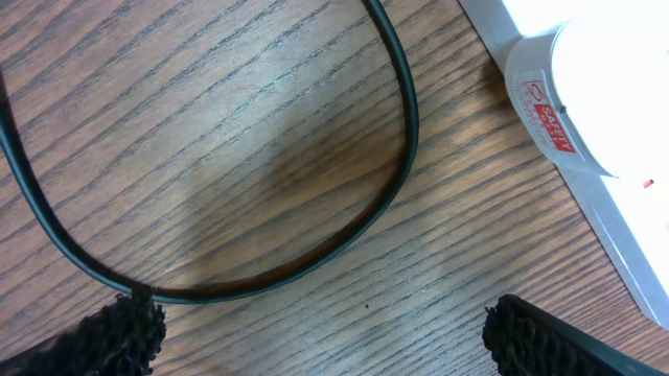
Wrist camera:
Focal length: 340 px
Tell me the sideways offset of the white power strip @ 623,207 relative to the end effector. Reply in plain English. Answer: Compared with the fingertips, the white power strip @ 623,207 sits off to the side by 10.6 cm to the right.
Along the approach direction, how far must the gripper still advance to reach the white power strip @ 623,207? Reply in plain English. Answer: Ignoring sideways offset, the white power strip @ 623,207 is ahead of the fingertips along the tool axis by 3.7 cm.
In the hand cam, gripper up or down to aim squarely at the white power strip @ 623,207? Reply in plain English. Answer: Pointing the TCP at the white power strip @ 623,207 means moving it in the image up.
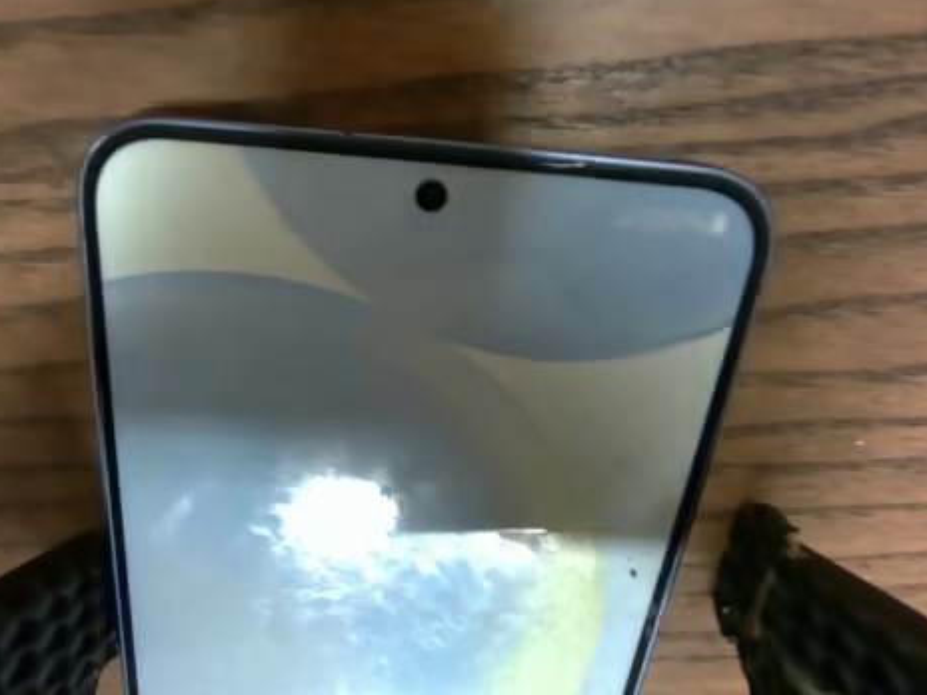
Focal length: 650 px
In the hand cam, gripper up or down to aim squarely at the phone @ 418,324? Reply in plain English. Answer: Pointing the TCP at the phone @ 418,324 means moving it in the image up.
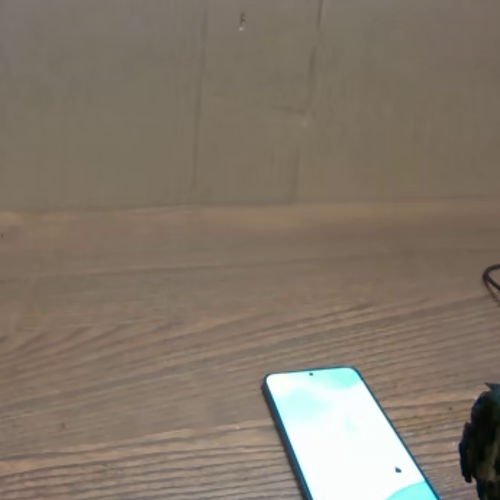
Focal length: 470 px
In the hand cam, gripper up or down to aim squarely at the phone @ 363,480? Reply in plain English. Answer: Pointing the TCP at the phone @ 363,480 means moving it in the image down.
